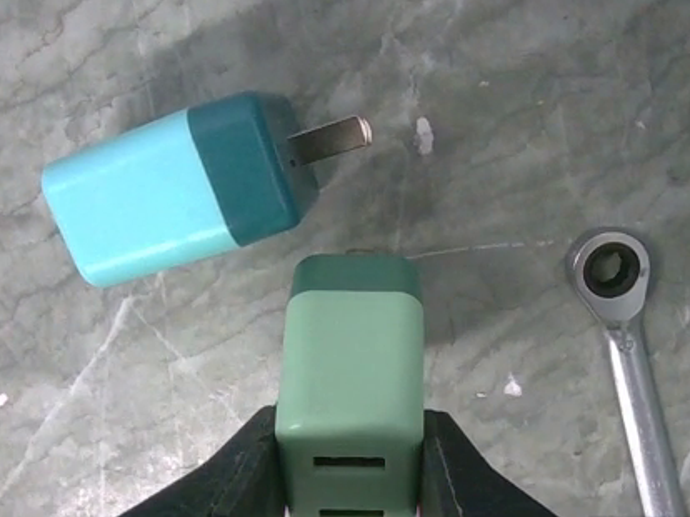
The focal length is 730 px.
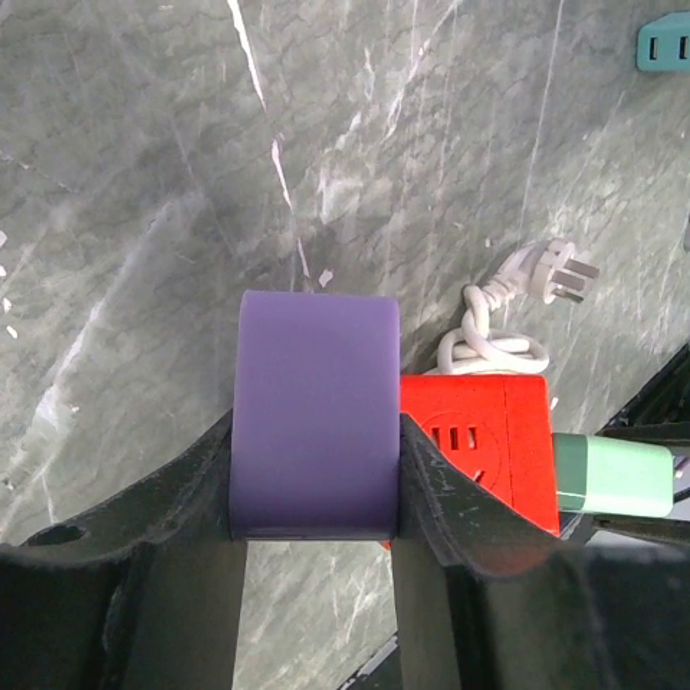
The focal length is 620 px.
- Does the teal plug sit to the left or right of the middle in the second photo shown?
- right
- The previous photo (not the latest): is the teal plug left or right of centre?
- left
